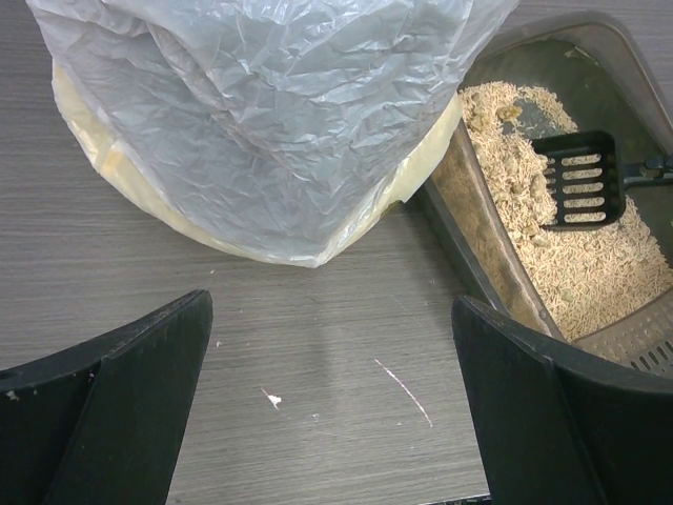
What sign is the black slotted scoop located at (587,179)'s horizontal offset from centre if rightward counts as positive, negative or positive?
Positive.
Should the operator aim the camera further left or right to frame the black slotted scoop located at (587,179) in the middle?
Right.
